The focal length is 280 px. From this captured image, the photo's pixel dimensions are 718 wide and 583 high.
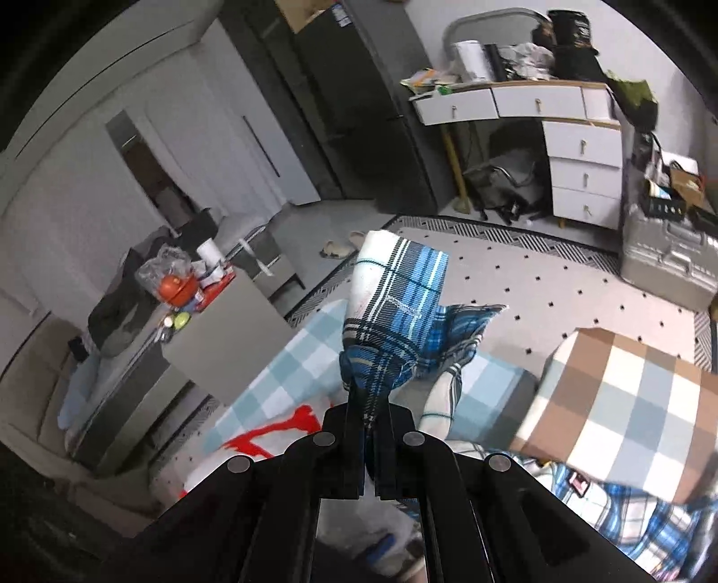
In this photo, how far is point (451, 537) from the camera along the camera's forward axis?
0.136 feet

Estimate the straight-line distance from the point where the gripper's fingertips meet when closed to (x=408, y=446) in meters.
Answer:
0.055

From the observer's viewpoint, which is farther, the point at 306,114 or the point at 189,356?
the point at 306,114

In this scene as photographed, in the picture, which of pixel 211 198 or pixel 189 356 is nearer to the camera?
pixel 189 356

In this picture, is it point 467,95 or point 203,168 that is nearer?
point 467,95

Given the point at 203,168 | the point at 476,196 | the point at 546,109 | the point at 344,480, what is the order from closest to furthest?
1. the point at 344,480
2. the point at 546,109
3. the point at 476,196
4. the point at 203,168

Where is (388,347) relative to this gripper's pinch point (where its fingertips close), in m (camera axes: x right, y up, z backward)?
(0.008, 0.020, 0.012)

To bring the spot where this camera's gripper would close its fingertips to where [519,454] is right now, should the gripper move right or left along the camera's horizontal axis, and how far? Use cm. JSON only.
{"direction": "right", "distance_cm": 17.1}

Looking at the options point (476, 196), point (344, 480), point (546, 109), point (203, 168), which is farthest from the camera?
point (203, 168)

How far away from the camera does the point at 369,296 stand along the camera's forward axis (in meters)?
0.122

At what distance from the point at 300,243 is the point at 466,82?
1520mm

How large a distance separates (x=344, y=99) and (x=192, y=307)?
1286mm

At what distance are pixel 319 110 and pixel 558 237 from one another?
149.8 cm

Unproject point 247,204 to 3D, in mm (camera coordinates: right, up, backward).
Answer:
(-1101, 974, -2260)

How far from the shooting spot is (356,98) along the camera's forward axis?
3.699ft

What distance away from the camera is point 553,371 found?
29.1 centimetres

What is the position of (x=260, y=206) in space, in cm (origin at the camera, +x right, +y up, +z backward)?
(-99.6, 97.2, -233.7)

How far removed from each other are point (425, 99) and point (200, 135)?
198.4cm

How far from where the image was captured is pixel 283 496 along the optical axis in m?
0.054

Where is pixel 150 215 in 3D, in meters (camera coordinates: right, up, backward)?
(-1.911, 0.829, -1.787)

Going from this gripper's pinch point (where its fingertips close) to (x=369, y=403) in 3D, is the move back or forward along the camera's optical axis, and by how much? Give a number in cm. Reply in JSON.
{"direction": "back", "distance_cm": 2.8}

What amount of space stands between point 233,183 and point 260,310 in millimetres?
1792

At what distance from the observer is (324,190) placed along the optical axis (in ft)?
6.677

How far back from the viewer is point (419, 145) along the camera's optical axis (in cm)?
116.0

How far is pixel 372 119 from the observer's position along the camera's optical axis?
1189mm

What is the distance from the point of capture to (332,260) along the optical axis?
5.178ft

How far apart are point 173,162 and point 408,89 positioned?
6.593ft
